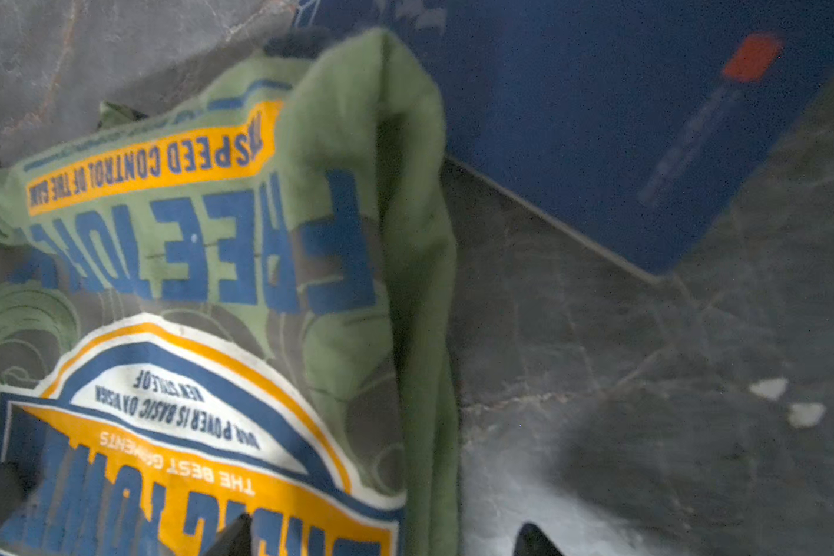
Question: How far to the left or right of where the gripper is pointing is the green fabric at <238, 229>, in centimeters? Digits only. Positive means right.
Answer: -3.9

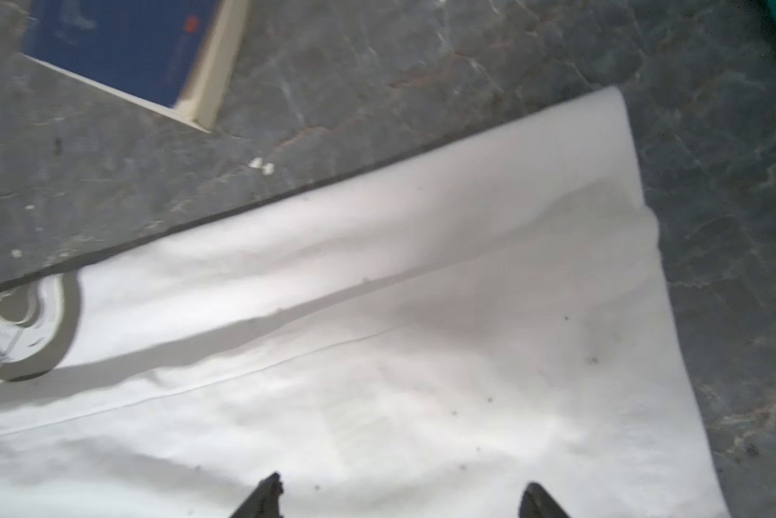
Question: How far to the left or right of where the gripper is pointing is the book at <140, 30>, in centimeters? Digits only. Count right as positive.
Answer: -12.4

